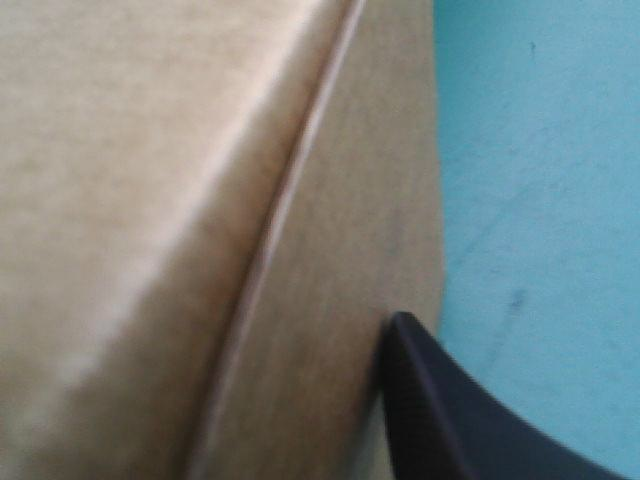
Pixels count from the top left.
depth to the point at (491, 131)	25 cm.
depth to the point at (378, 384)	12 cm.
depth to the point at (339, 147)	7 cm.
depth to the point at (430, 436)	8 cm.
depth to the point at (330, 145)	7 cm.
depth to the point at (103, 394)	4 cm.
